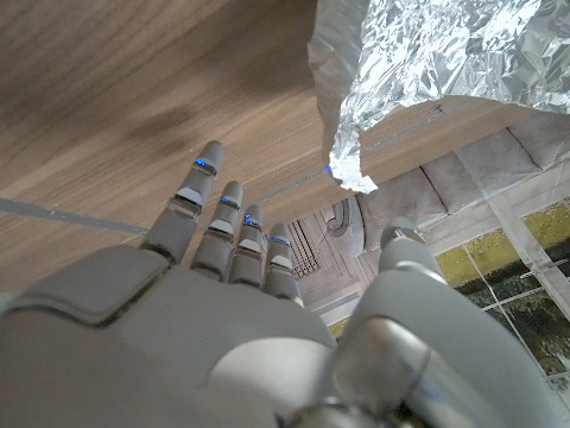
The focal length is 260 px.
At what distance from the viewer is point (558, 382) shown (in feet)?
1.636

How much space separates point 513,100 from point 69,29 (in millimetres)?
315

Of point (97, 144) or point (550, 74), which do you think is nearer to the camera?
point (97, 144)

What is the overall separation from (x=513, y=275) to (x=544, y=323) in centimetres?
8.9

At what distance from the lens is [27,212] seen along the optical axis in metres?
0.206

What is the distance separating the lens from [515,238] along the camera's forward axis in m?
0.577

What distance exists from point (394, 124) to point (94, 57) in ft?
1.068

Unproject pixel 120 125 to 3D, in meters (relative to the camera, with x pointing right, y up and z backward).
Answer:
(-0.110, 0.054, -0.168)

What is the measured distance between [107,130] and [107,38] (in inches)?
2.47

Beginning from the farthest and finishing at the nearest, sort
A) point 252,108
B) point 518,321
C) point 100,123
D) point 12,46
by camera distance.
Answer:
point 518,321 > point 252,108 > point 100,123 > point 12,46

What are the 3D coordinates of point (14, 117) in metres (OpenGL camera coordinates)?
(-0.147, 0.049, -0.133)

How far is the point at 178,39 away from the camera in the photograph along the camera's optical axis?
0.448 ft

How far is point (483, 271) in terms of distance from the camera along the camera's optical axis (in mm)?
578

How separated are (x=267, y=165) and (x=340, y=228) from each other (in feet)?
1.282

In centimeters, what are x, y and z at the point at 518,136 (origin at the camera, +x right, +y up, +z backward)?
(49.3, 15.2, -61.0)

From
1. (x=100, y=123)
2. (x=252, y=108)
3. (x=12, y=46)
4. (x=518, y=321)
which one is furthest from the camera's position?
(x=518, y=321)

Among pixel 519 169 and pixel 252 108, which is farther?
pixel 519 169

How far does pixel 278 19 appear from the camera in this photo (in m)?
0.151

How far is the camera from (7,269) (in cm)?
27.9

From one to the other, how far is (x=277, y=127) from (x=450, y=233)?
1.712 ft

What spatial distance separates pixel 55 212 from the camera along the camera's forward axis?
0.221m

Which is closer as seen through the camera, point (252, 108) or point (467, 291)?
point (252, 108)

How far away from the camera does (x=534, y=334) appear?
1.735 feet
